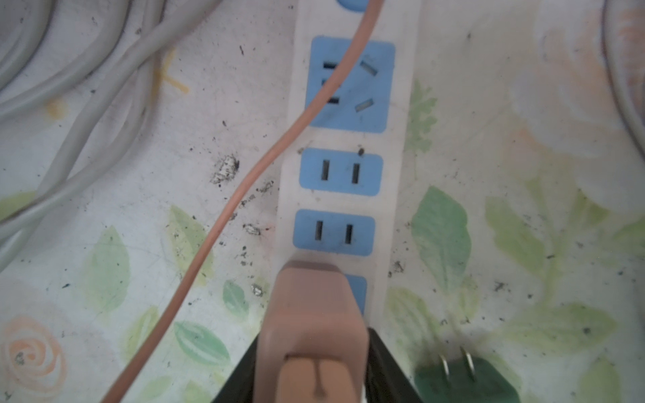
Query: Swiping the green two-prong plug away from the gripper: right or left, from the camera's view?
[A] left [B] right
Result: [B] right
Query: If a spotlight crossed the photo starting at the right edge, would it light the green two-prong plug before or after lighting the centre?
[A] after [B] before
Result: [B] before
